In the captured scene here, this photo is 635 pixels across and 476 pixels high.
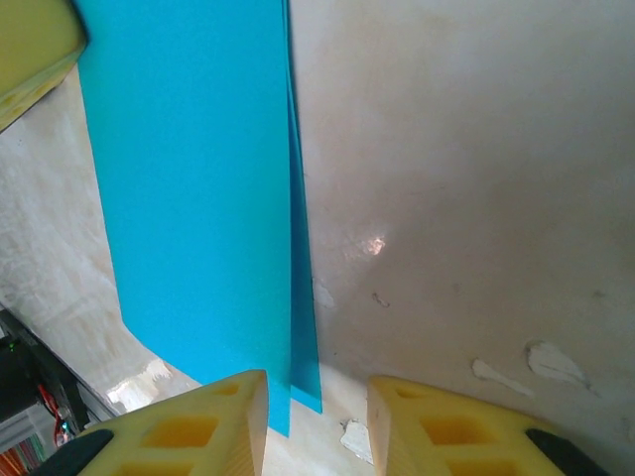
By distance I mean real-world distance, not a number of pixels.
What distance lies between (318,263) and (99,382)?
247mm

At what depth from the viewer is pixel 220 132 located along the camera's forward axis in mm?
95

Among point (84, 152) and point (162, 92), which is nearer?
point (162, 92)

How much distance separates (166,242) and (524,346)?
0.111m

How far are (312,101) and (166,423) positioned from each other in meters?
0.065

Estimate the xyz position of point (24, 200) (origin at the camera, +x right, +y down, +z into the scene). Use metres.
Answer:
(-0.176, -0.025, 0.232)

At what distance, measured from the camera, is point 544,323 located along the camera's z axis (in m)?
0.061

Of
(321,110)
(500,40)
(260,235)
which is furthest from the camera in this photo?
(260,235)

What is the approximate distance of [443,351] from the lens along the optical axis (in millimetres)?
75

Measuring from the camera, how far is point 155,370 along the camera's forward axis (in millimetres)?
183

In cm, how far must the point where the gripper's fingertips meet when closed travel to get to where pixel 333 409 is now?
1.4

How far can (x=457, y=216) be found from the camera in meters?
0.064

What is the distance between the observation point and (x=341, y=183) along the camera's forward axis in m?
0.077

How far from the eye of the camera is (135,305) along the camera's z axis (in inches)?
6.69

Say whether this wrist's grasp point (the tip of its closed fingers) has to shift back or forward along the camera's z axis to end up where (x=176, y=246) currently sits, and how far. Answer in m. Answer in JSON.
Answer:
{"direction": "forward", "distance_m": 0.035}

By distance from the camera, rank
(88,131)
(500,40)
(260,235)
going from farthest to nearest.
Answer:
(88,131) > (260,235) > (500,40)

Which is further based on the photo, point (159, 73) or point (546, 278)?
point (159, 73)

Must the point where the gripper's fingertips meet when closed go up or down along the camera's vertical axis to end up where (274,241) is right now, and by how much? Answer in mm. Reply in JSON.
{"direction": "up", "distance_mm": 36}

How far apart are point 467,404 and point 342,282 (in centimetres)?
3.4

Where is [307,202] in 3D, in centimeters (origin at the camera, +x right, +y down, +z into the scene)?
(-0.2, -0.9, 8.5)

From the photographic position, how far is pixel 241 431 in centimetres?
6.6

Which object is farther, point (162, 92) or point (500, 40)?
point (162, 92)

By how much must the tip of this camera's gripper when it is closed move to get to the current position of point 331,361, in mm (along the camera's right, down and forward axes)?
(3, -5, 4)

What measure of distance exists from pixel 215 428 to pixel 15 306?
0.427 m

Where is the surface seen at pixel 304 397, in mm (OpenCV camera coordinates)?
(-4, 43, 109)

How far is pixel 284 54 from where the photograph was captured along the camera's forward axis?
0.075 m
